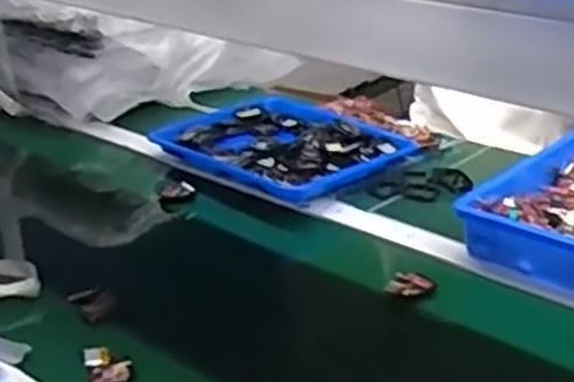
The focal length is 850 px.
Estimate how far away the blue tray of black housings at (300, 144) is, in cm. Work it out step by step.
Edges: (150, 135), (417, 149)
Actual size: about 39.1 cm
Size in pixels = sqrt((417 - 150)^2 + (149 - 135)^2) = 267 px
Depth = focal length * actual size / size in pixels = 850 * 39.1 / 267 = 124.5 cm
